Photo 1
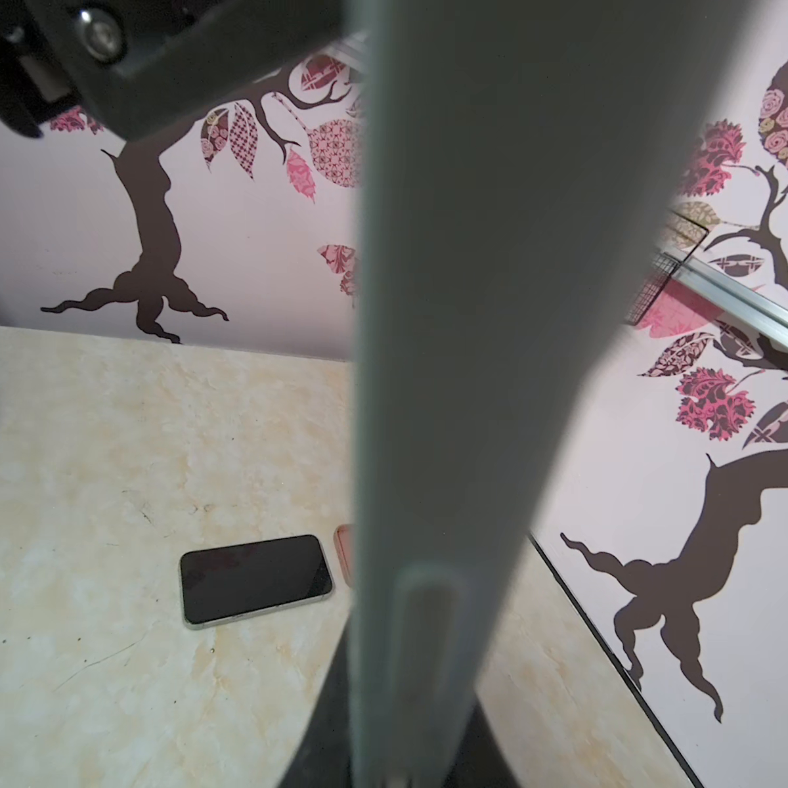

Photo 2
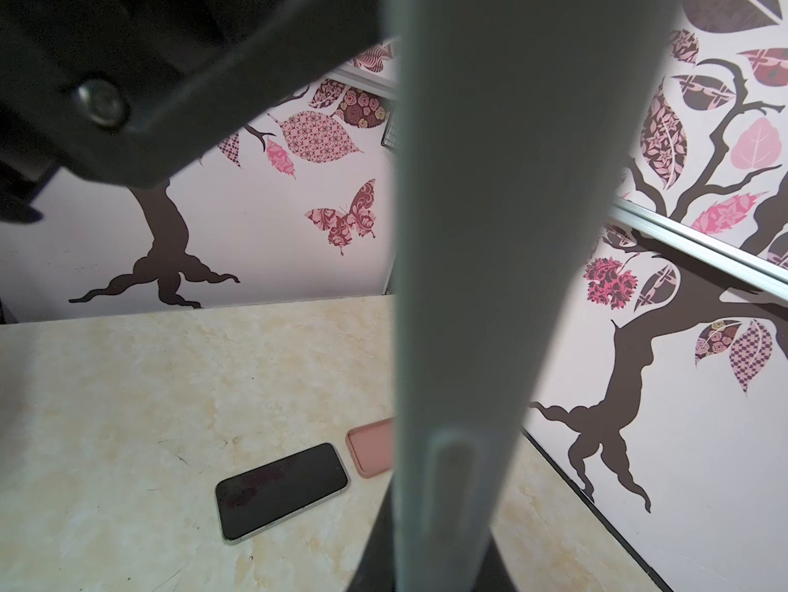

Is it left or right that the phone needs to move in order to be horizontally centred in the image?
right
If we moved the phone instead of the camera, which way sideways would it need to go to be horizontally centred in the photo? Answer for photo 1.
right
